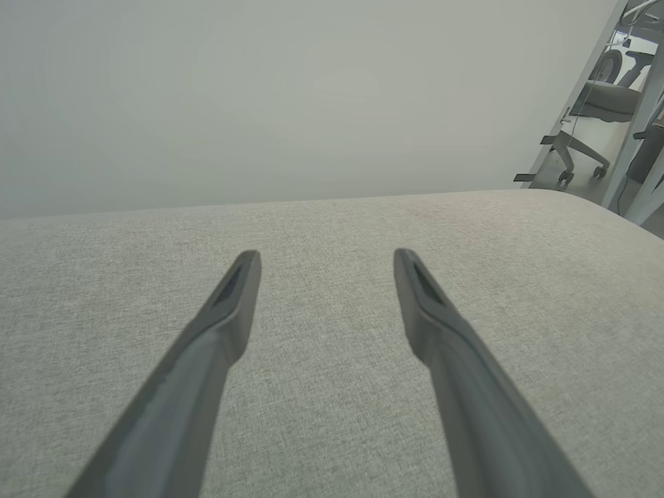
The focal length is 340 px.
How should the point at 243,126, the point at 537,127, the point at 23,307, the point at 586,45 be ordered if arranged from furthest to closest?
the point at 537,127 > the point at 586,45 > the point at 243,126 > the point at 23,307

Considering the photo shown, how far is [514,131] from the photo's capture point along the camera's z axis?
2.285 ft

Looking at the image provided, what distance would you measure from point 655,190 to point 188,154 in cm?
126.7

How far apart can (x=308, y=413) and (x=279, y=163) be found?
45.4 centimetres

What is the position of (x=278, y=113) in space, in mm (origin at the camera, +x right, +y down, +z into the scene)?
(-82, -209, 504)

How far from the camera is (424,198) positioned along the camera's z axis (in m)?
0.444

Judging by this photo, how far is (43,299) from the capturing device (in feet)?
0.641

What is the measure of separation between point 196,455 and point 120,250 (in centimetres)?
22.9

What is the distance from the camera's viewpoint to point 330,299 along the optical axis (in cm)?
23.9

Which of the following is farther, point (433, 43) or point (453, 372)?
point (433, 43)

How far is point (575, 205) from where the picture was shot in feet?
1.657

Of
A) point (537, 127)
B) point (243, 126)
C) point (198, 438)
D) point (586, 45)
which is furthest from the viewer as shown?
point (537, 127)

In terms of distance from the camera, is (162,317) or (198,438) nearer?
(198,438)

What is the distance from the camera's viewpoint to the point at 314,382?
0.609 ft

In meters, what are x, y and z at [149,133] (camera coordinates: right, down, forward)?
(-0.261, -0.165, 0.458)

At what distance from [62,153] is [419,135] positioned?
1.876 feet

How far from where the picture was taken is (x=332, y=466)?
6.11 inches

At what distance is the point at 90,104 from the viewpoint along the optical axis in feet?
1.348

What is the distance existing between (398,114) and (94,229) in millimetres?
492

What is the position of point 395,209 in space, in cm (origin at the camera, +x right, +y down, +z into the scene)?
(7.3, -4.6, 38.9)

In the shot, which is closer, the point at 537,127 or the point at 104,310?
the point at 104,310

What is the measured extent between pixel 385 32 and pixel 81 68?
1.361ft

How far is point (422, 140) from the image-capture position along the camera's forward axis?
24.78 inches
